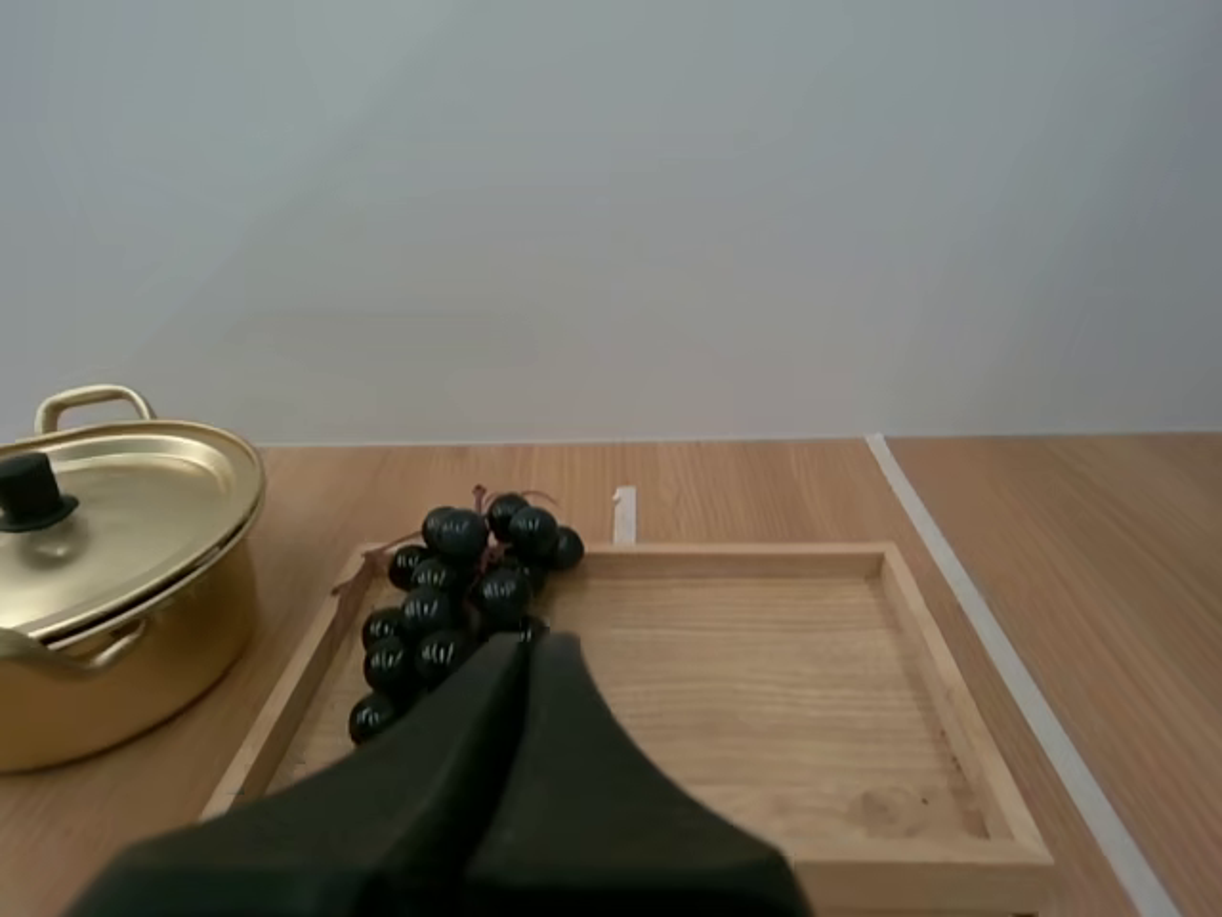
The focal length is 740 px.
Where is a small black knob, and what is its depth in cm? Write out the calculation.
Pixel: (31, 501)
Endpoints: (39, 451), (39, 528)
Size in the image = 528 - 451 = 77 px
Physical size ≈ 3.0 cm
Distance from the camera = focal length * physical size / size in the image = 740 * 3.0 / 77 = 28.8 cm
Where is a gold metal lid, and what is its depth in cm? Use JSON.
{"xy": [163, 488], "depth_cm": 32.6}
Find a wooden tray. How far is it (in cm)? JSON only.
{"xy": [783, 677], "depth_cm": 30.1}
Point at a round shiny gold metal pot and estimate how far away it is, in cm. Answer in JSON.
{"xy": [83, 688], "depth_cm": 26.3}
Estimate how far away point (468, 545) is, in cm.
29.3
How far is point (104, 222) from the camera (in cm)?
43.7
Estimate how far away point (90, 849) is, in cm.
25.3
